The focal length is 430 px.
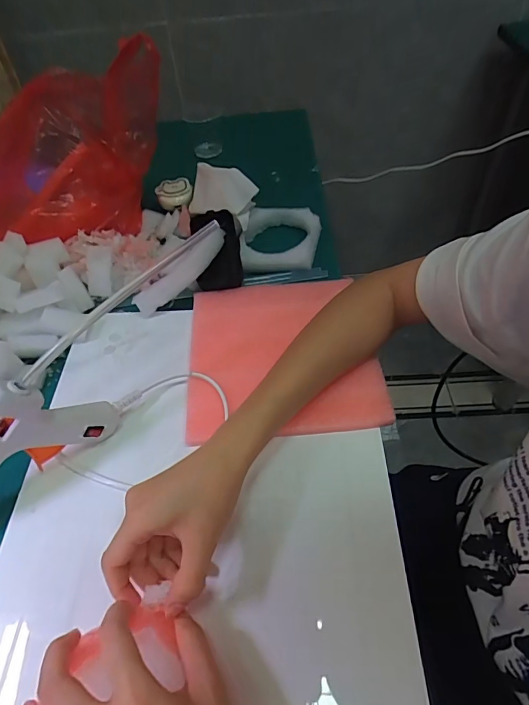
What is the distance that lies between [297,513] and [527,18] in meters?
1.184

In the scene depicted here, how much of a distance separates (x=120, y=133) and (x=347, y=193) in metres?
0.740

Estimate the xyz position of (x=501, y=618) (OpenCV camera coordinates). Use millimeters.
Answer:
(172, 193, 309)

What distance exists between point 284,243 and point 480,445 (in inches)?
35.66

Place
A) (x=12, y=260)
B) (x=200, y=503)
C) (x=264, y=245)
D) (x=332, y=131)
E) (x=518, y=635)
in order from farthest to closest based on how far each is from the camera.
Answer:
(x=332, y=131) > (x=264, y=245) > (x=12, y=260) > (x=518, y=635) > (x=200, y=503)

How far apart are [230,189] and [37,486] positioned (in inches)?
14.76

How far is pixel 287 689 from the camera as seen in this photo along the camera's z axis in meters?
0.266

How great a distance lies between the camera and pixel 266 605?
0.292 metres

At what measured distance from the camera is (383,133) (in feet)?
3.777

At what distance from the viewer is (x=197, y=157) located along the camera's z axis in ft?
2.167

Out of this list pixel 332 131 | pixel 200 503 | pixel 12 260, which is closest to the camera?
pixel 200 503

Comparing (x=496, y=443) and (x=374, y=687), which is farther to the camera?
(x=496, y=443)

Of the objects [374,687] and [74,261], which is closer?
[374,687]

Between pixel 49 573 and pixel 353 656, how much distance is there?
0.740 ft

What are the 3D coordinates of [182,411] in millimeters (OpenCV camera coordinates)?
(-75, 53, 386)

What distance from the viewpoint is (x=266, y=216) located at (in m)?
0.535

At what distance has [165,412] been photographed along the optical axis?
1.262 feet

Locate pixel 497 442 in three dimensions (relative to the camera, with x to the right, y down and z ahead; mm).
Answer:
(622, 240, 1136)

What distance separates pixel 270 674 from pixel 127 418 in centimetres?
22.3

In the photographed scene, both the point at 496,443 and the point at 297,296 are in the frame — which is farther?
the point at 496,443

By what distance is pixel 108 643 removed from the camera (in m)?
0.219

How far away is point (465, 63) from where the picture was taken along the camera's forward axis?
1.045 m

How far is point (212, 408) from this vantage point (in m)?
0.369
